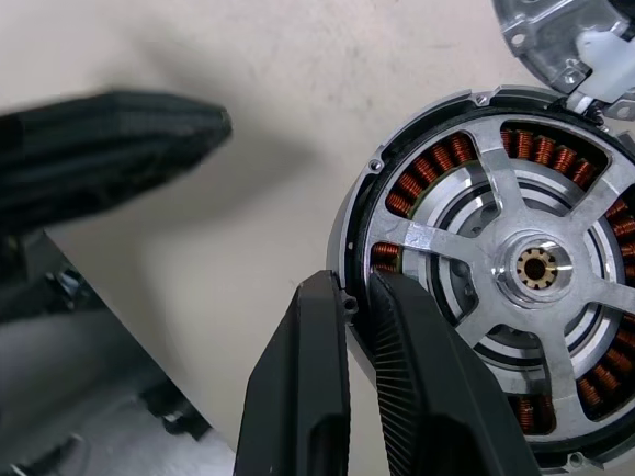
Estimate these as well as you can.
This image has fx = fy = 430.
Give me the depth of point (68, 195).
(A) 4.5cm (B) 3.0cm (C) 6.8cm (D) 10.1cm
D
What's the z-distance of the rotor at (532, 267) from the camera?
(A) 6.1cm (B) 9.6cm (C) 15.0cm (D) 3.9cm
B
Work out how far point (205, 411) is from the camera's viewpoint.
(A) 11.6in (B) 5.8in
B
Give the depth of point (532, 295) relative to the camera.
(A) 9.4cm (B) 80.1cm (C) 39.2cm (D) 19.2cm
A
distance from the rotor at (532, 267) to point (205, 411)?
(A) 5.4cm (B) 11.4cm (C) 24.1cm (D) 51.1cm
B
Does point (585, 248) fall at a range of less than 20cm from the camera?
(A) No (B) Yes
B
